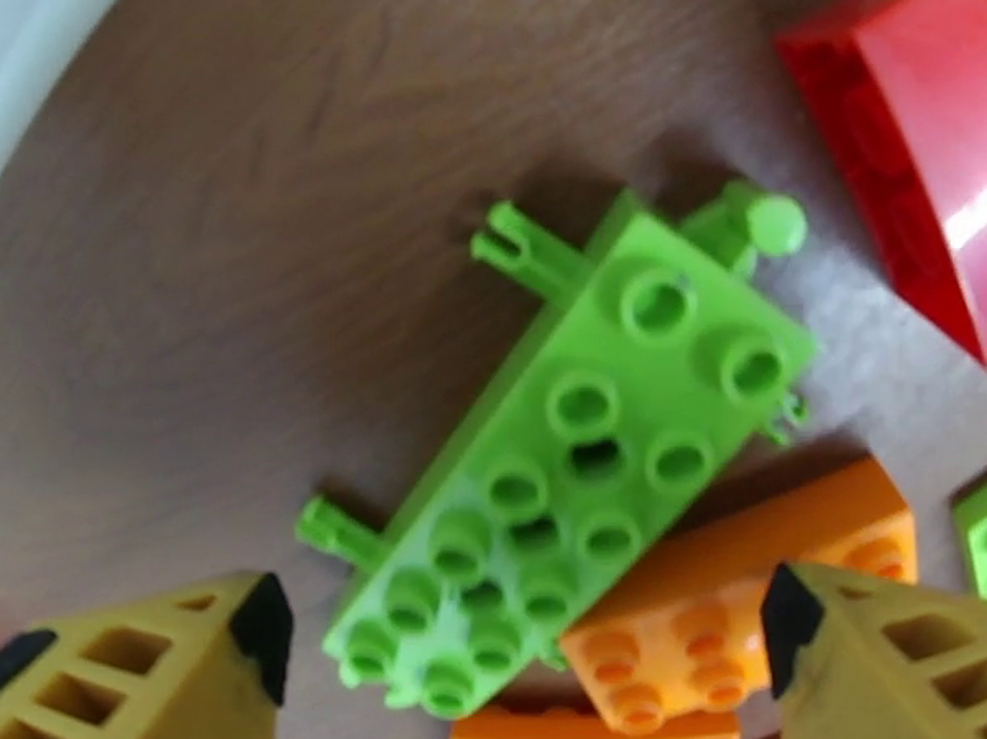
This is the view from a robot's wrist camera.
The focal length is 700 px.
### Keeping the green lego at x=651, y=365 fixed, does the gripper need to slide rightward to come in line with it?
Yes.

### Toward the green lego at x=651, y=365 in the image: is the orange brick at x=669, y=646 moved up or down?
up

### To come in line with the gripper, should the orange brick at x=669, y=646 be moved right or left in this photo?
left

